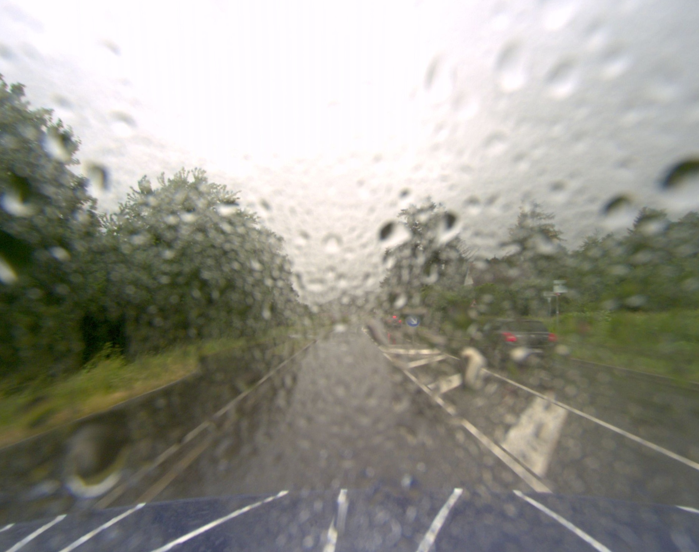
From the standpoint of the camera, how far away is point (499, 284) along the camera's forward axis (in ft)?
155

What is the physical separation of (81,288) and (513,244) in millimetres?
64101

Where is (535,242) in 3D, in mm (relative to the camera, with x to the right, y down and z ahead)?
(32265, -5467, 60557)

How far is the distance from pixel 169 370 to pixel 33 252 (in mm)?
8036

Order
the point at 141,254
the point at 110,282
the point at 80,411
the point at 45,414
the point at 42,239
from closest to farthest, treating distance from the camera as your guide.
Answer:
the point at 45,414
the point at 80,411
the point at 42,239
the point at 110,282
the point at 141,254

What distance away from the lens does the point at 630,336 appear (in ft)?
48.6

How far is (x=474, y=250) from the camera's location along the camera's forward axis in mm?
63295

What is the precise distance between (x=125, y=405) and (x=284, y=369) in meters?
4.89

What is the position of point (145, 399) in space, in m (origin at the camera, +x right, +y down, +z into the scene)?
(-4.04, 2.46, 6.38)

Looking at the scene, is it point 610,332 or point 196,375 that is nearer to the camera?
point 196,375

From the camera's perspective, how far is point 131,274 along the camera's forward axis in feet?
57.1

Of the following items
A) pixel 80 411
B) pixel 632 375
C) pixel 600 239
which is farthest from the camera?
pixel 600 239

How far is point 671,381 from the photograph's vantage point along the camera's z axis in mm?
7864

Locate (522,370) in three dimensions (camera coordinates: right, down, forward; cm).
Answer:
(476, 262, 912)

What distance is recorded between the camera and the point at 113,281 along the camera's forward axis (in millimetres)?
16841

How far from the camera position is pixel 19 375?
554 inches

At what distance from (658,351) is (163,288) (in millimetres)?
23474

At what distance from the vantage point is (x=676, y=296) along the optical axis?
35178 millimetres

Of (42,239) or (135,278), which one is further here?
(135,278)

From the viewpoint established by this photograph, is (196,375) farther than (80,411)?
Yes

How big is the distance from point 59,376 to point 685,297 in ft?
173

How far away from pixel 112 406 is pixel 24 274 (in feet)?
38.2

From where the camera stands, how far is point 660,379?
8.02m
